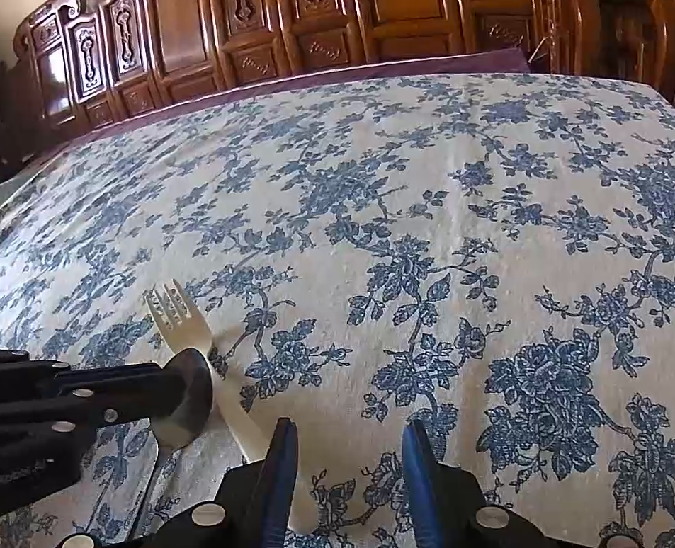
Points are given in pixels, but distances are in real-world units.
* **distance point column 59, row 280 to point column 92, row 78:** 1.487 m.
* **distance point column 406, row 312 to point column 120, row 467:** 0.151 m.
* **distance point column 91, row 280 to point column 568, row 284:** 0.319 m.
